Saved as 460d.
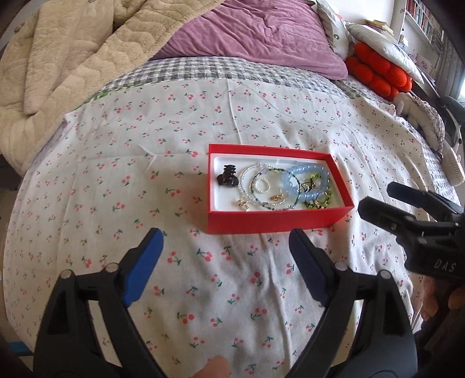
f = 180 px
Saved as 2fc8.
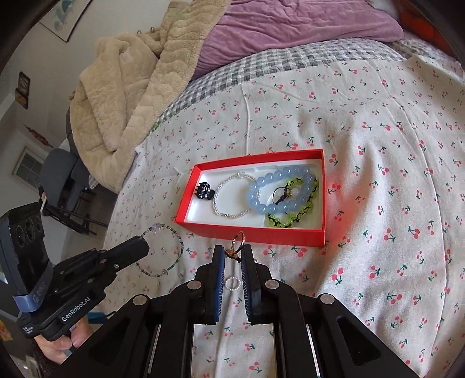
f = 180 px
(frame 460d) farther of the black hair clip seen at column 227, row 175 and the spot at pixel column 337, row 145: the spot at pixel column 337, row 145
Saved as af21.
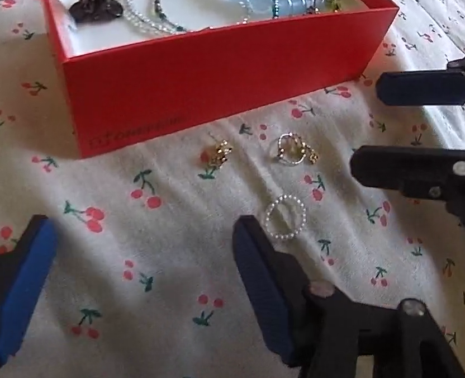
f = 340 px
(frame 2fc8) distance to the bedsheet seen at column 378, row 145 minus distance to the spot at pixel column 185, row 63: -10.9 inches
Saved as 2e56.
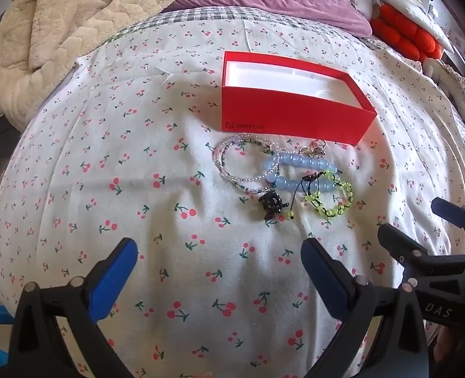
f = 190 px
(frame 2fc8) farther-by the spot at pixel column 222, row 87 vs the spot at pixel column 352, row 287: 8.9 inches
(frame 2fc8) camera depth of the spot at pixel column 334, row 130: 8.3 inches
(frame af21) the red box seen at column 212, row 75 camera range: 5.2 inches
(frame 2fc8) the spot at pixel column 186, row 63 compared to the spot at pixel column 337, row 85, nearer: the spot at pixel column 337, row 85
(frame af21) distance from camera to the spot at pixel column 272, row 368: 4.8 inches
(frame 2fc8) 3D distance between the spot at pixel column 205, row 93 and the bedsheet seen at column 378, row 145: 15.8 inches
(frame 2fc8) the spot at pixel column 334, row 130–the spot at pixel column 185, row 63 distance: 21.0 inches
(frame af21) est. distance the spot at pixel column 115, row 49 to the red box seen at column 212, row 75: 1.8 inches
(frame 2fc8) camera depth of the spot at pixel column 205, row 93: 15.4 inches
